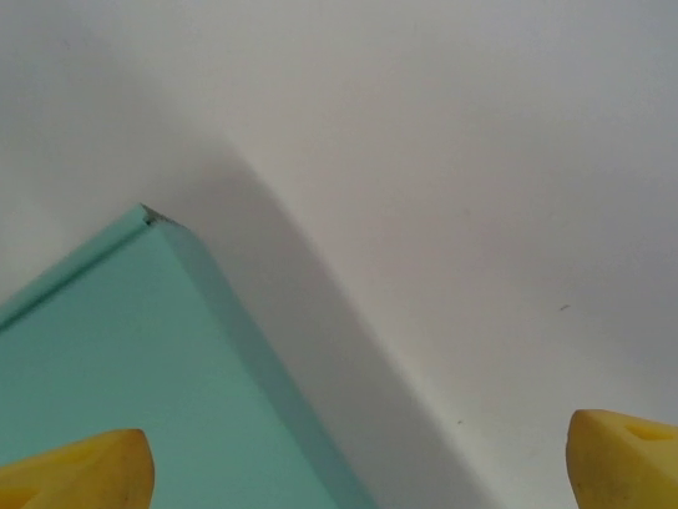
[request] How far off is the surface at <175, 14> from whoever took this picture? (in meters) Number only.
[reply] 0.209
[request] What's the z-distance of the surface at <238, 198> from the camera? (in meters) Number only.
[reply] 0.193
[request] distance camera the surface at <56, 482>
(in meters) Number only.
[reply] 0.072
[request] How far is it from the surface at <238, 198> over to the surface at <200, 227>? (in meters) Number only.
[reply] 0.019
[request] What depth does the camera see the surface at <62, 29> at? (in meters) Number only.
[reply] 0.215
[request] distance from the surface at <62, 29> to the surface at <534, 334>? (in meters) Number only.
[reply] 0.235
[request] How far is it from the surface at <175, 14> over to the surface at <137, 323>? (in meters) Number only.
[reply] 0.132
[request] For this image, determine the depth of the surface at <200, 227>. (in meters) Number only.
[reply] 0.194
